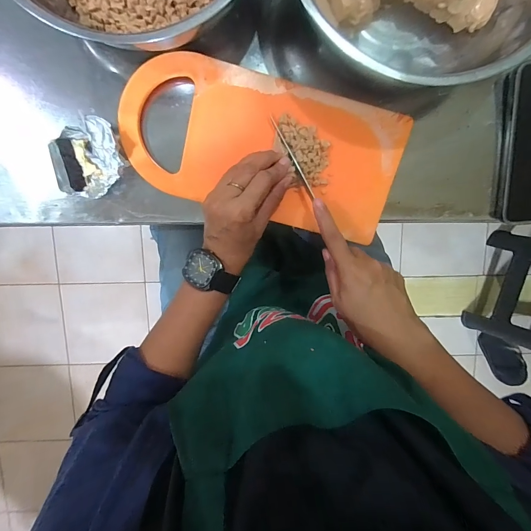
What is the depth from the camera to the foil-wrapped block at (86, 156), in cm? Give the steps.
Edges: (89, 114), (89, 198)
Actual size across the view ≈ 9.0 cm
Apparent size = 198 - 114 = 84 px
Focal length ≈ 310 px
Depth = focal length × actual size / apparent size = 310 × 9.0 / 84 = 33.2 cm
